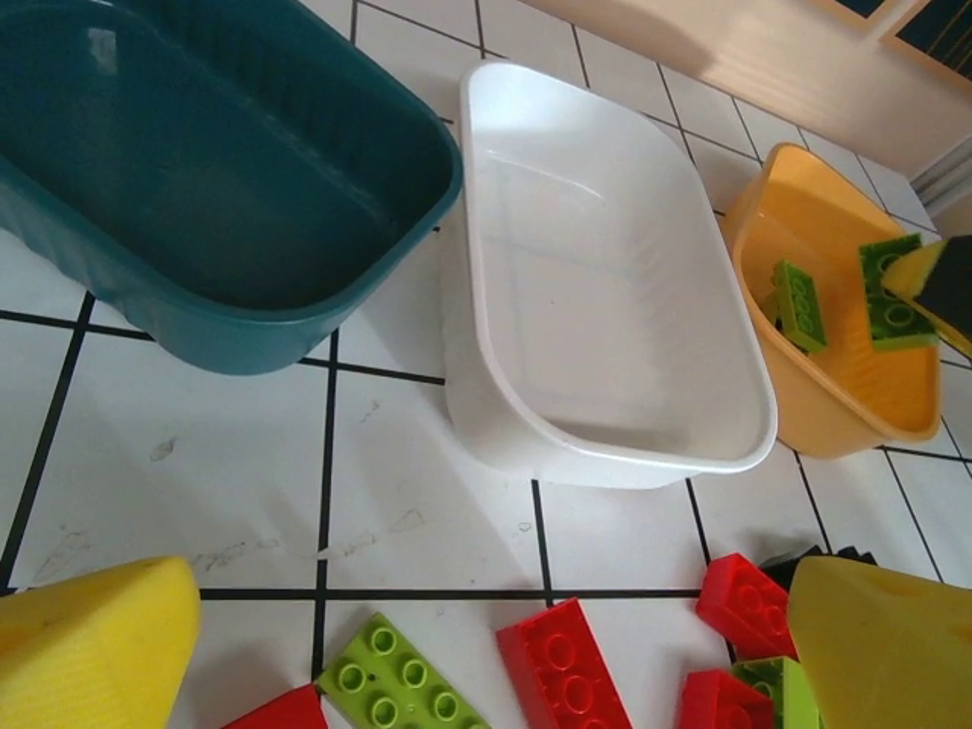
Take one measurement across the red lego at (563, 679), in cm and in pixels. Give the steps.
Physical span ~ 3.6 cm
Endpoints: (518, 699), (603, 662)
Span in pixels = sqrt((603 - 518)**2 + (699 - 662)**2) = 93 px
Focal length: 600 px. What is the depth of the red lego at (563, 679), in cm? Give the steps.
Distance = focal length * physical span / span in pixels = 600 * 3.6 / 93 = 23.2 cm
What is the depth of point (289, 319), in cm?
20.0
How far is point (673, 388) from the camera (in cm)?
34.7
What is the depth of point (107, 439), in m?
0.219
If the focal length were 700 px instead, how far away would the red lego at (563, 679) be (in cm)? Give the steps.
Distance = focal length * physical span / span in pixels = 700 * 3.6 / 93 = 27.1 cm
